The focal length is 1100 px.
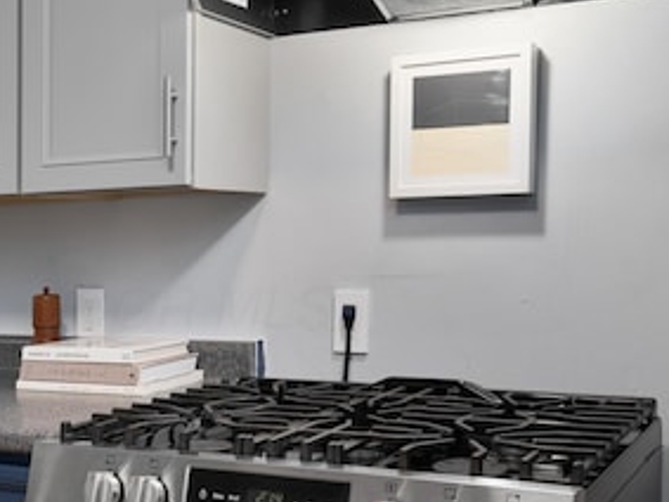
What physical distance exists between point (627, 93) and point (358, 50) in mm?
499

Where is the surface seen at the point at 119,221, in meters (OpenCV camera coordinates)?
(-0.47, -0.07, 2.37)

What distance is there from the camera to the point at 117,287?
2.37 metres

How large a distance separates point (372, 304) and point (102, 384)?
54 cm

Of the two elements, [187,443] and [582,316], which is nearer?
[187,443]

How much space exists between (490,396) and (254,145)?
0.70m

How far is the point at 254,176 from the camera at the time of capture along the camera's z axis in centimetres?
217

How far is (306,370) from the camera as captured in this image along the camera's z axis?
86.0 inches

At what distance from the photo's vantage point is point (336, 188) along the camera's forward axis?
2157 mm

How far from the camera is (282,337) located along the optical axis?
7.23 ft

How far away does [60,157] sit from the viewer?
81.3 inches

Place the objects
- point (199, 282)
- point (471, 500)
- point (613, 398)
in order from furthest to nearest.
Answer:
point (199, 282) → point (613, 398) → point (471, 500)

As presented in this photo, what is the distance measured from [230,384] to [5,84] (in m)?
0.74

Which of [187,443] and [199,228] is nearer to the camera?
[187,443]

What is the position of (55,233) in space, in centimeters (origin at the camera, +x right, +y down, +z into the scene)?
(-63, -4, 244)

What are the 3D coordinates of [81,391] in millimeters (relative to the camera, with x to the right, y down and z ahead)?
(-480, 267, 2038)

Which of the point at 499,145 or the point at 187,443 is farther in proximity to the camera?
the point at 499,145

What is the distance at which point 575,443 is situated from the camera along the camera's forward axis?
1427 mm

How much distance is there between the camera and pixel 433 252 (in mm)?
2074

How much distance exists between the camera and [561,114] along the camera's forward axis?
6.49 feet

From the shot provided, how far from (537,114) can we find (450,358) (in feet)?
1.51

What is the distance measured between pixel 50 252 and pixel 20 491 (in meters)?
0.93

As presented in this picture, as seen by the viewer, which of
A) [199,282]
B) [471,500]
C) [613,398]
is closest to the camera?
[471,500]
